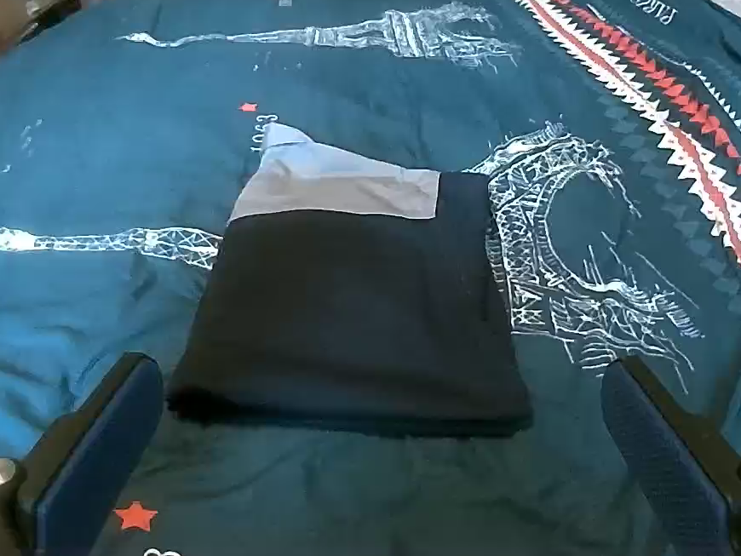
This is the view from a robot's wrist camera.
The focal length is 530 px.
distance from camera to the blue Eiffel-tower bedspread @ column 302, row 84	78 cm.
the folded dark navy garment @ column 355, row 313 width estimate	27 cm.
